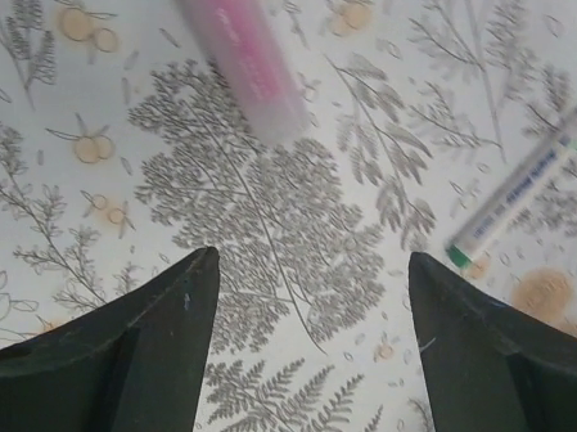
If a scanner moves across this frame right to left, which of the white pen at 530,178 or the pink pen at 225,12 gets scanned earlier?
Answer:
the white pen
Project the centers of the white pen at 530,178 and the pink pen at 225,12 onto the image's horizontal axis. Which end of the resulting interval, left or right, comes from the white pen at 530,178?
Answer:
right
